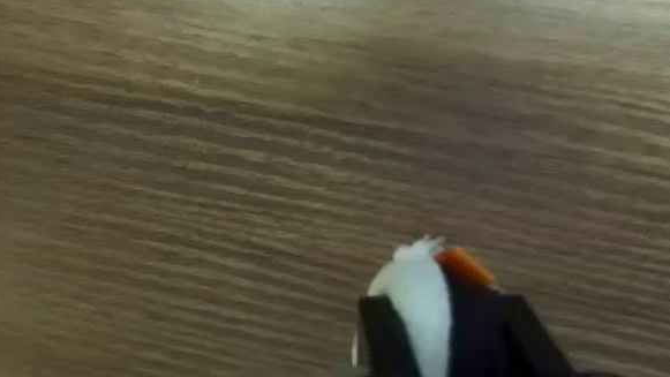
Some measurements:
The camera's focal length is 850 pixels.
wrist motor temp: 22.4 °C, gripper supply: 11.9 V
1. Give me the range from the camera to the spot at pixel (385, 254). Roughly is fine. Reply in plain English.
Judging by eye, the spot at pixel (385, 254) is 23 cm from the camera.
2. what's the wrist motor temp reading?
22.4 °C
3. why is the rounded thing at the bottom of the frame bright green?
It's white, not green.
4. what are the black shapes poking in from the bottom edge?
They look like the gripper's fingers.
5. How far is the spot at pixel (162, 249) from me, looking through this camera? Roughly is fine. Reply in plain English.
The camera sees the spot at pixel (162, 249) at a depth of 24 cm.
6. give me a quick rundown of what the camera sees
A brown wood-grain surface fills most of the view, and the image is a bit blurry. At the bottom, a rounded white item with a small tuft on top sits between dark gripper parts, with a small orange piece beside it. The rest of the surface looks empty.
7. I'd like the distance from the camera to the point located at (423, 310). Roughly is fine. Reply in plain English.
The range from the camera to the point located at (423, 310) is 15 cm.
8. I'm wondering how far the point located at (423, 310) is from the spot at pixel (490, 60). Roughly is fine. Reply in plain English.
The spot at pixel (490, 60) and the point located at (423, 310) sit about 9 cm from each other.
